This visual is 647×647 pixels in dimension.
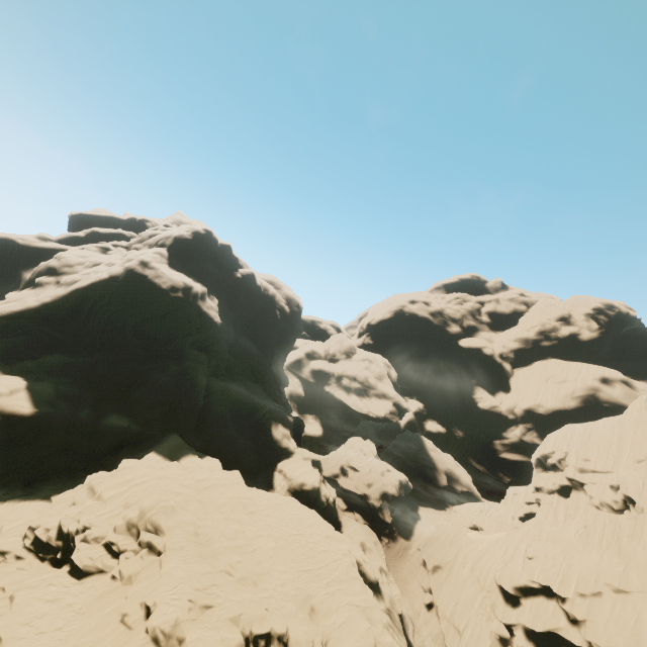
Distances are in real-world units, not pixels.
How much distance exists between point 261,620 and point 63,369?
30.4 meters

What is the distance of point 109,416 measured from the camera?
3309 cm

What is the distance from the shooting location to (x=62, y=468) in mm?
28422

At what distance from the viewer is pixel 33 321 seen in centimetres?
3475

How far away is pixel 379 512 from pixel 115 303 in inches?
1955

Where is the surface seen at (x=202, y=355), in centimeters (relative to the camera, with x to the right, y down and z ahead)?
(-1679, 443, 4497)

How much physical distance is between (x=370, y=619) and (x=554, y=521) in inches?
1531

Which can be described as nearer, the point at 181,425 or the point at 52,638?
the point at 52,638

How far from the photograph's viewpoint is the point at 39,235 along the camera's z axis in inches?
1827

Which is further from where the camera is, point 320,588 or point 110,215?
point 110,215

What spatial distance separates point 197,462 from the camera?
31.6 meters

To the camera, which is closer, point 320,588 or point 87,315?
point 320,588

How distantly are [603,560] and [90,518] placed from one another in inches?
1868

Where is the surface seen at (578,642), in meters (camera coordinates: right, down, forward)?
(22.81, 28.50, 28.91)

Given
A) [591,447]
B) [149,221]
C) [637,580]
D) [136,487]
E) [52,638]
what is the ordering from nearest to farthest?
[52,638], [136,487], [637,580], [591,447], [149,221]

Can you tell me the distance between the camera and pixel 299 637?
19188 millimetres

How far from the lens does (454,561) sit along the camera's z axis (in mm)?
43125

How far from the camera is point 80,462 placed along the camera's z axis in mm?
29562

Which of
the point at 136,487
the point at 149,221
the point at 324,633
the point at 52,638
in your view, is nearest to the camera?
the point at 52,638

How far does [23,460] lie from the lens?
26.4m

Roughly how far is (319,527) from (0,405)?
2993cm

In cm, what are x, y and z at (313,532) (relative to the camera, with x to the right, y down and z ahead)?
(-91, 1970, 3053)

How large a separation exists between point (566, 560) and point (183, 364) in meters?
49.3
